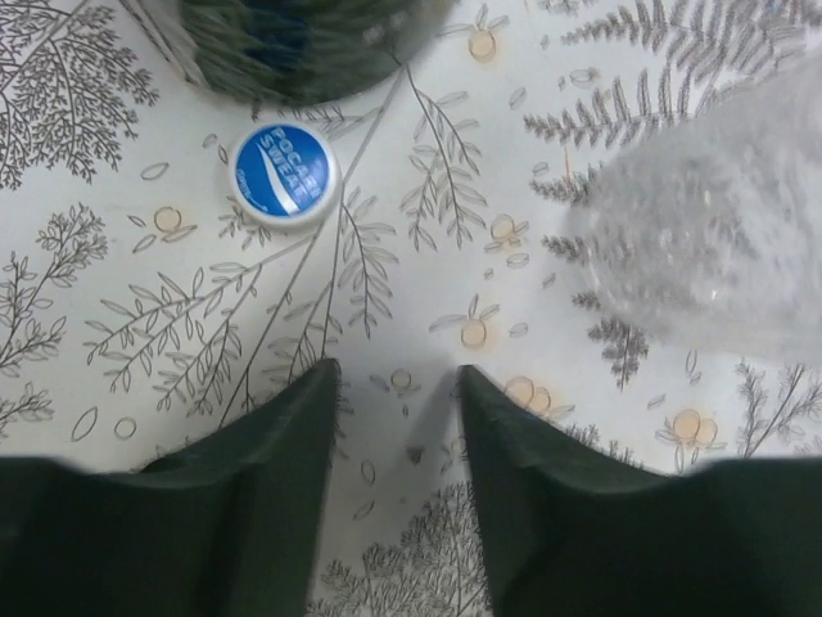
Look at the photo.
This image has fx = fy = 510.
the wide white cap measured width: 3 cm
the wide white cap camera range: 13 cm
